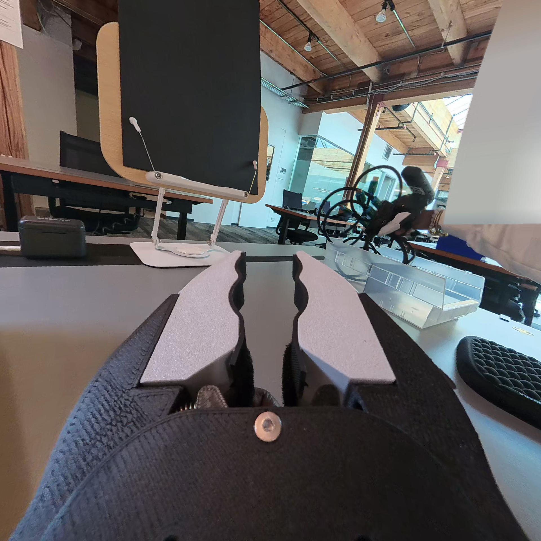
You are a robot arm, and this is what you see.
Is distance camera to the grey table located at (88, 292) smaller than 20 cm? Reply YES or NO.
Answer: NO
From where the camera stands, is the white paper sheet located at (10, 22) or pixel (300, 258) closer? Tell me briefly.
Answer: Pixel (300, 258) is closer.
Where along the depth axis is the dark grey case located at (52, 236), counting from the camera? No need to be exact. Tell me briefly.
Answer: Approximately 35 cm.
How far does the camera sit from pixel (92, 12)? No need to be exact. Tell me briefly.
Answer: 394 cm.
